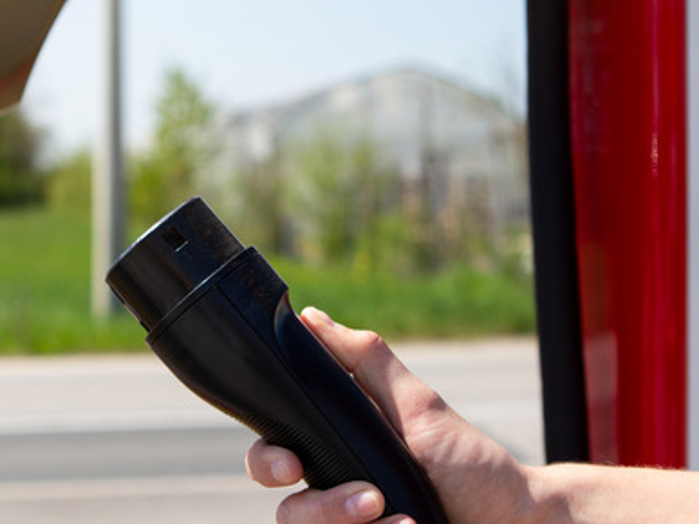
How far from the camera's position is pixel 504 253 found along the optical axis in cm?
1227

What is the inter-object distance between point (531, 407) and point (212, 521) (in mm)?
3353

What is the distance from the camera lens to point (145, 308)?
28.4 inches

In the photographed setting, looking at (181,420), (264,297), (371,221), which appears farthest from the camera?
(371,221)

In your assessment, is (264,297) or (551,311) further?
(551,311)

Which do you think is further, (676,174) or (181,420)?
(181,420)

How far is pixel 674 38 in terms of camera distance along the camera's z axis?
86 centimetres

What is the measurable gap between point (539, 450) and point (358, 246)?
6.23m

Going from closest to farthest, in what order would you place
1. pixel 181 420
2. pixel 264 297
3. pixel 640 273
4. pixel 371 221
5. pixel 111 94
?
pixel 264 297 < pixel 640 273 < pixel 181 420 < pixel 111 94 < pixel 371 221

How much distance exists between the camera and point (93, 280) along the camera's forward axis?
12.2m

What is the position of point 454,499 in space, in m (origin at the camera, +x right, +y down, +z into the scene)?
(0.07, 0.17, 0.84)

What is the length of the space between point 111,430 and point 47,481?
120 cm

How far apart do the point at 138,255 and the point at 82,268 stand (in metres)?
14.1

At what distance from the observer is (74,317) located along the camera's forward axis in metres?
10.5

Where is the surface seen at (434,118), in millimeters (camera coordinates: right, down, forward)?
(897, -1527, 12681)

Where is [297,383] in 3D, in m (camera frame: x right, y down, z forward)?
(-0.03, 0.08, 0.75)

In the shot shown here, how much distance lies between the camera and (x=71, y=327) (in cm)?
1010

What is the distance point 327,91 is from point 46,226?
24.4 feet

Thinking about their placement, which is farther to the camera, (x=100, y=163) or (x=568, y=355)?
(x=100, y=163)

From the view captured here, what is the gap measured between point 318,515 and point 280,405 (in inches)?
3.3

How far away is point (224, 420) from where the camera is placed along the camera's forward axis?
738 centimetres

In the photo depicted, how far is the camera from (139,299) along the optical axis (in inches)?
28.4

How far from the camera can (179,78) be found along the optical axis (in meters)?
13.1
